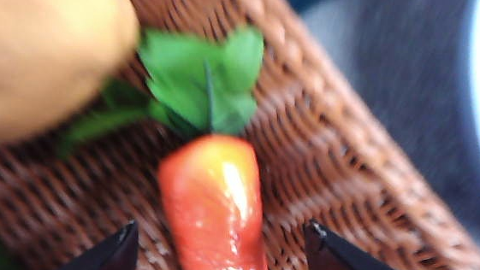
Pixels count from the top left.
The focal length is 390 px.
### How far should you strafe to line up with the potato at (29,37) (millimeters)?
left by 58 mm

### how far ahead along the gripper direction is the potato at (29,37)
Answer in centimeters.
1.6 cm

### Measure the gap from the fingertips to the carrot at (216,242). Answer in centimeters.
1.1 cm

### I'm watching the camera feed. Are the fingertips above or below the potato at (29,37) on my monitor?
below

